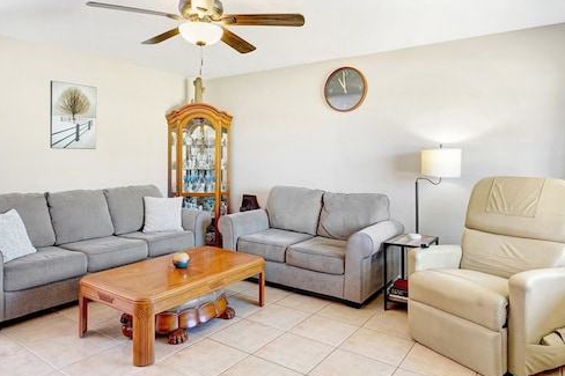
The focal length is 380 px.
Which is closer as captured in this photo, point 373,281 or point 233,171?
point 373,281

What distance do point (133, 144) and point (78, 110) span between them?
77 cm

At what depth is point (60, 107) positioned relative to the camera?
4051 mm

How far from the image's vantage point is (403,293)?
10.9ft

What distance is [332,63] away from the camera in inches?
173

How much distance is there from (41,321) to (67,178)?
5.53 ft

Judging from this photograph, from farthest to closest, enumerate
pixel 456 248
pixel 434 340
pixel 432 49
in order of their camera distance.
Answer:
pixel 432 49 → pixel 456 248 → pixel 434 340

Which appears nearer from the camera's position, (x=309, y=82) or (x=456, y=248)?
(x=456, y=248)

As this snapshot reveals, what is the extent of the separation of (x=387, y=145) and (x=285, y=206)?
1.32 meters

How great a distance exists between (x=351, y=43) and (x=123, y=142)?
2920 mm

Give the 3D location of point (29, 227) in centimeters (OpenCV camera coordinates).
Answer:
(-226, 35, 342)

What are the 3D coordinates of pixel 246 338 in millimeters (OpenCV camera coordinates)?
(-262, 1083, 2754)

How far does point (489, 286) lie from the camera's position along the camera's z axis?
2.44 meters

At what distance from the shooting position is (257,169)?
16.9 feet

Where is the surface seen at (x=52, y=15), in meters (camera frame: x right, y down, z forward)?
(-1.85, -1.39, 3.07)

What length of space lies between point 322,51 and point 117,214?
2817 mm

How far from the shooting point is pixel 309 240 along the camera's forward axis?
396cm

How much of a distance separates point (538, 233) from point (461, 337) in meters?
0.98

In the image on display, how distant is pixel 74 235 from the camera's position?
3737 millimetres

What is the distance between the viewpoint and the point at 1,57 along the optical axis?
11.8 ft

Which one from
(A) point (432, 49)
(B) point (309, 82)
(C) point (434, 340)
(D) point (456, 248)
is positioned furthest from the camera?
(B) point (309, 82)

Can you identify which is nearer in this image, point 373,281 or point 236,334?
point 236,334

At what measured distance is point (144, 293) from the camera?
7.92 feet
